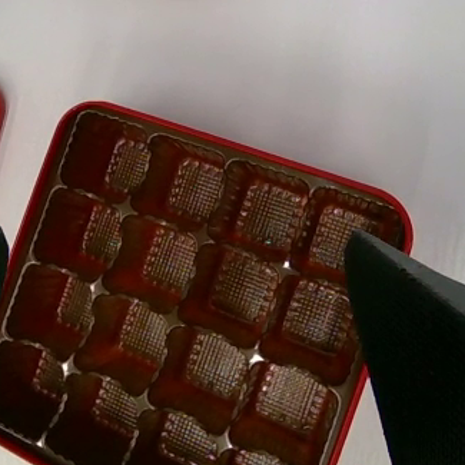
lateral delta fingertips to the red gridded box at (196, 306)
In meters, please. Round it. right by 0.01m
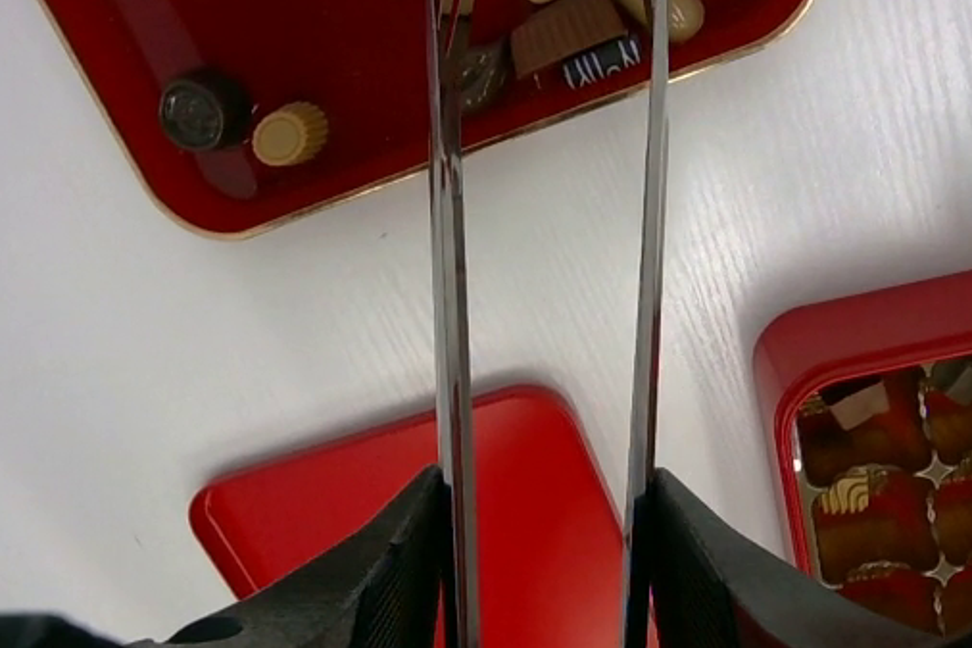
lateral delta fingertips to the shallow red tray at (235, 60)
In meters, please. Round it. left by 0.11m
